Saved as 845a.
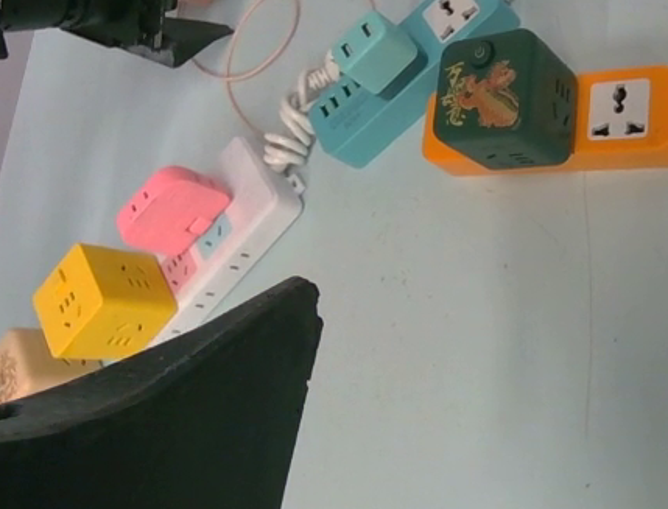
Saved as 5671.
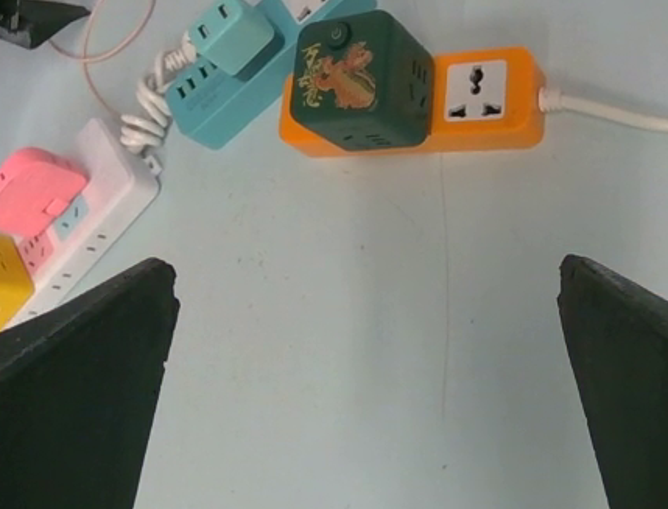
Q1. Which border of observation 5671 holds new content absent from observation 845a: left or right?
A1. Right

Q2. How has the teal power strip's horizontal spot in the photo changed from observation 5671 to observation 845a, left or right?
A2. Right

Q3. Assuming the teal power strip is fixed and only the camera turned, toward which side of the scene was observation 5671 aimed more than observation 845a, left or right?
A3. Right

